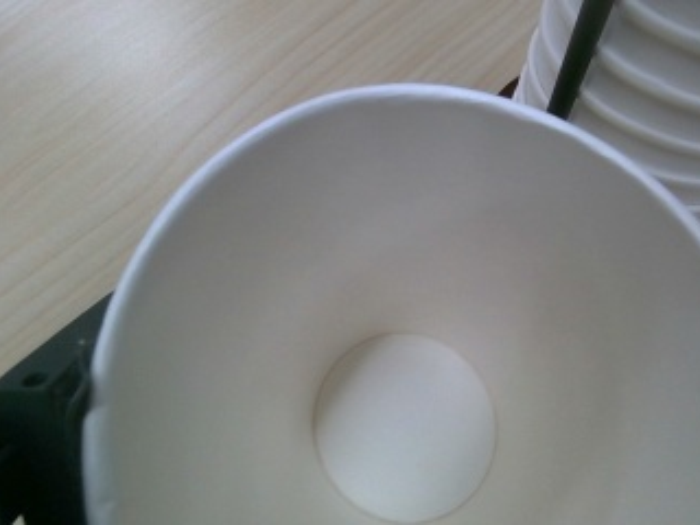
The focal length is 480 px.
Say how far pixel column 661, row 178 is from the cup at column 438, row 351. 8.0 centimeters
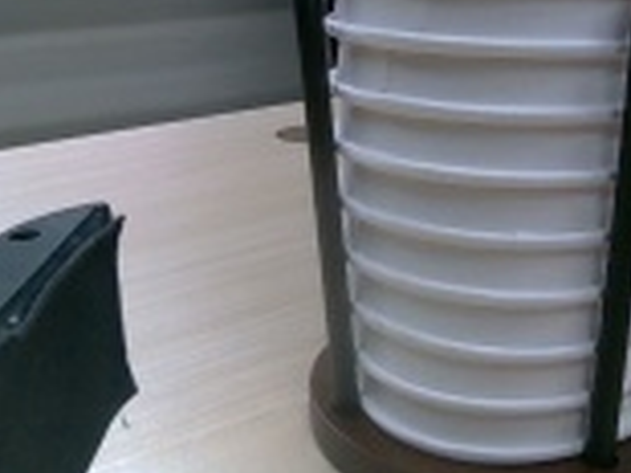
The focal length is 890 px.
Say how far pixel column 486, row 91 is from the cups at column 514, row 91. 0.6 centimeters
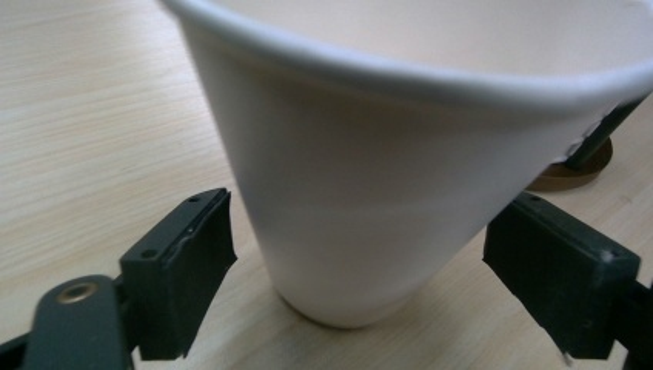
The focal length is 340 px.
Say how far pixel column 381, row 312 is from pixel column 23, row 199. 16.2 centimeters
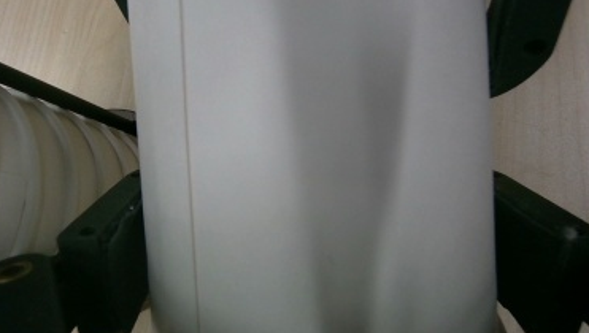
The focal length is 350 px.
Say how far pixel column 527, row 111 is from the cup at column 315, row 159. 15.2 centimeters
